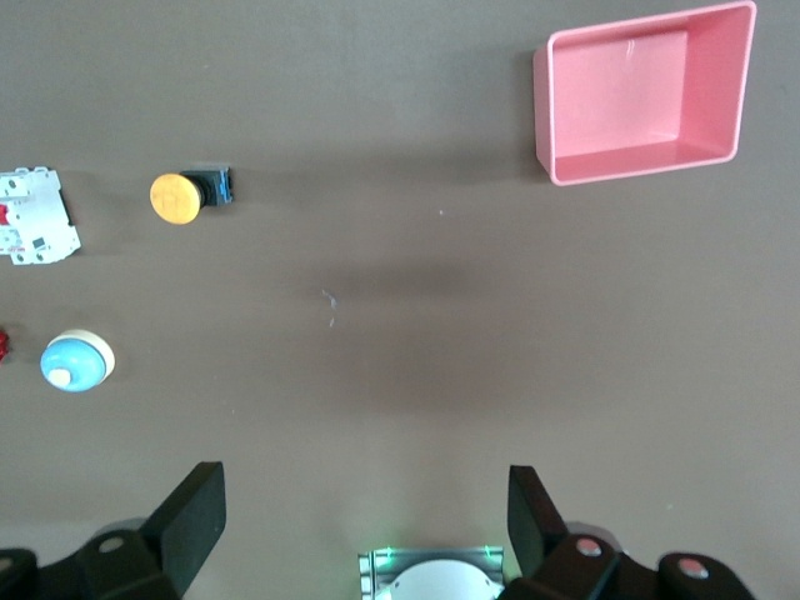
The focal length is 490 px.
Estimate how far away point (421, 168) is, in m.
0.44
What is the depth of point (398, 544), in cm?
64.9
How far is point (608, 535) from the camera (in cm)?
64.8
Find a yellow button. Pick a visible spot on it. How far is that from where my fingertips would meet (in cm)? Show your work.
Where the fingertips would meet: at (371, 478), depth ≈ 16.4 cm
Yellow button: at (176, 199), depth ≈ 37.2 cm
Forward = object depth - fingertip depth = 37.2 - 16.4 = 20.8 cm
Right of the fingertips ≈ -16.4 cm
Down from the fingertips ≈ -13.9 cm
Distance = √(forward² + right² + down²) = √(20.8² + (-16.4)² + (-13.9)²) = 29.9 cm
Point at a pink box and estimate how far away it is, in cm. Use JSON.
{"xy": [640, 96], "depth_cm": 41.9}
